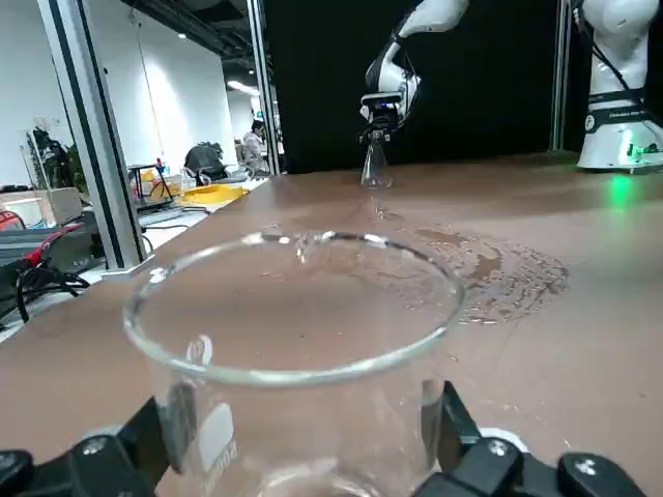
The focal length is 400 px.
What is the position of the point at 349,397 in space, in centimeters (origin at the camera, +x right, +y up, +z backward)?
(0.4, -3.8, -10.6)

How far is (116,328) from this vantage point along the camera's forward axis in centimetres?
38.9

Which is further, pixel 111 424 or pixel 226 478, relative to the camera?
pixel 111 424

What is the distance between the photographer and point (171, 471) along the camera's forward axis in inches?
8.23

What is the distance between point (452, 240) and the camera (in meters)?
0.560

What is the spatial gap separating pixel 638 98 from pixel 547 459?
41.24 inches

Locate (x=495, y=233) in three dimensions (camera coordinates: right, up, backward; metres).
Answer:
(0.231, 0.030, -0.571)

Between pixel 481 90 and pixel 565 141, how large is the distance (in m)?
0.404

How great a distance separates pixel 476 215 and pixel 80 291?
0.604m

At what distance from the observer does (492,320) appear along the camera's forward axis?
1.087 feet

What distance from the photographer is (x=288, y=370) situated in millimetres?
228

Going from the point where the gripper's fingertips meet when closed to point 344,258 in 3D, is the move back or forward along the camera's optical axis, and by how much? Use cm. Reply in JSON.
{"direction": "forward", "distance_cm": 3.1}

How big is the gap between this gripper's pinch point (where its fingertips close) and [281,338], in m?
0.079

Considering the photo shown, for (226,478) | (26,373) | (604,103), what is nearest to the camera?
(226,478)

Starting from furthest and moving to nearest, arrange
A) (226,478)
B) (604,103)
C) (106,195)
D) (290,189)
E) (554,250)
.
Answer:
(290,189)
(604,103)
(106,195)
(554,250)
(226,478)

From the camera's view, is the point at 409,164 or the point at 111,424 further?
the point at 409,164

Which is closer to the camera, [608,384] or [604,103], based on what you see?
[608,384]

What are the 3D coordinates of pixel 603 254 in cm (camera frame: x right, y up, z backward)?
(30.5, 0.0, -45.1)

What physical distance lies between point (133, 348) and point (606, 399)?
350 millimetres

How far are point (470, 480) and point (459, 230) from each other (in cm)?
55.5

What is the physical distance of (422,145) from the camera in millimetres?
1671

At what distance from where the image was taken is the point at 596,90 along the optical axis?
96.3cm

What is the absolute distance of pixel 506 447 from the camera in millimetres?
94

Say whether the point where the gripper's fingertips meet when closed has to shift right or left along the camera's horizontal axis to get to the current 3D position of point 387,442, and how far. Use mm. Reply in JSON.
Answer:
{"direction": "right", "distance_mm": 25}

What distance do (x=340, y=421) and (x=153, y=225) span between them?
928mm

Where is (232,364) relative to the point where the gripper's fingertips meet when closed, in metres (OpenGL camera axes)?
(-0.044, -0.007, -0.052)

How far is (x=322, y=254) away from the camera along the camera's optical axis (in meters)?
0.188
